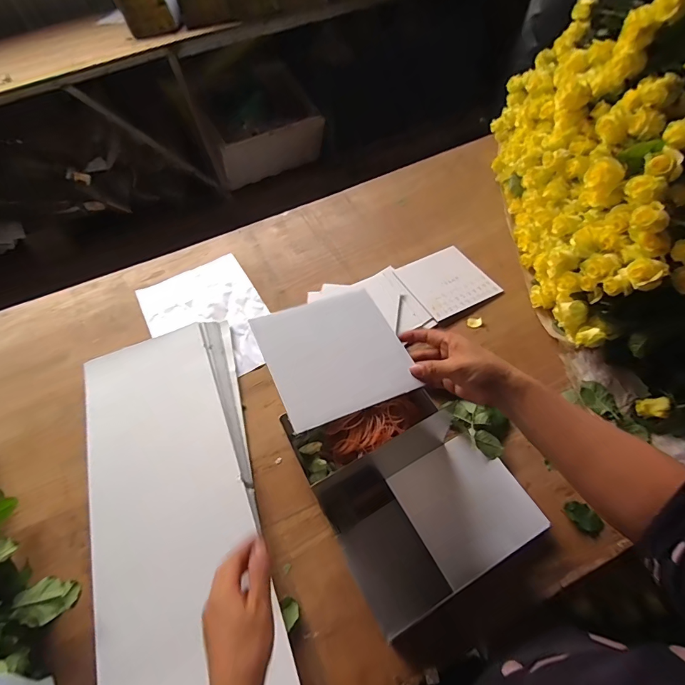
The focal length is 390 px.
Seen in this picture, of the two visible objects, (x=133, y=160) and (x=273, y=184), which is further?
(x=273, y=184)

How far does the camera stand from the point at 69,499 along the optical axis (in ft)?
1.999

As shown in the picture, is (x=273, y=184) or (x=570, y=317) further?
(x=273, y=184)

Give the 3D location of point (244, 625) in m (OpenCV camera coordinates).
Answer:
(-0.077, 0.223, 0.311)

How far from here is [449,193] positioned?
0.953 m

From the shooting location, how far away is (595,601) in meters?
1.066

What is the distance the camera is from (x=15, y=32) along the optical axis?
183.4 cm

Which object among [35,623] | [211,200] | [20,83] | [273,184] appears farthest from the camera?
[273,184]

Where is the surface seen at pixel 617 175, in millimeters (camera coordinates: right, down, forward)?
(402, -244, 576)

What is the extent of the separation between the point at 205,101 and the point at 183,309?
1.580m

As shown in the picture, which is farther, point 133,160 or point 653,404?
point 133,160

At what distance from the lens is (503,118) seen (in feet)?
3.199

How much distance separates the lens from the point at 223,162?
6.324 feet

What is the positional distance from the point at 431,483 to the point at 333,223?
639 mm

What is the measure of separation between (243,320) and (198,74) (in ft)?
5.395

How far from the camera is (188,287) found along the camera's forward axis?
0.856 m

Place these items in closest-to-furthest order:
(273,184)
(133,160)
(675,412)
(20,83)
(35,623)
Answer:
1. (35,623)
2. (675,412)
3. (20,83)
4. (133,160)
5. (273,184)

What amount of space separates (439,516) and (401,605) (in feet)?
0.386

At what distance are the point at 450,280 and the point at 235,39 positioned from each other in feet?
4.971

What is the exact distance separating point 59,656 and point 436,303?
2.482 feet

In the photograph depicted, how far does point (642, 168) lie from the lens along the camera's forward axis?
563 millimetres

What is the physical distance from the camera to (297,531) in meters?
0.559

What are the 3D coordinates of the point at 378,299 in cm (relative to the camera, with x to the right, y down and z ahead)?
(6.9, -8.2, 75.5)
